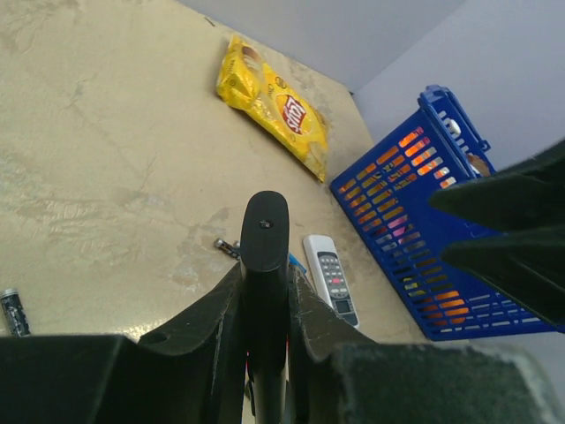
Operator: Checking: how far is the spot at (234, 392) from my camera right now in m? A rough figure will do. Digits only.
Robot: 0.11
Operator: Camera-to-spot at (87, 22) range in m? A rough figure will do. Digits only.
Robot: 0.38
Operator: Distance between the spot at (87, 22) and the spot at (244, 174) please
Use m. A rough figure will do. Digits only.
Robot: 0.24
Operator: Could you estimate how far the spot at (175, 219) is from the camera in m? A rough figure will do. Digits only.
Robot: 0.35
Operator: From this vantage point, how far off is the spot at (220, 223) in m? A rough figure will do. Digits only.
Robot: 0.39
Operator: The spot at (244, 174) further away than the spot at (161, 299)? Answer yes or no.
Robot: yes
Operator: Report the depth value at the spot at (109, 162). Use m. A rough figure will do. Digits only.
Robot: 0.32
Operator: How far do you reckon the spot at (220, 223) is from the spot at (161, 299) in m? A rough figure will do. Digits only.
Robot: 0.11
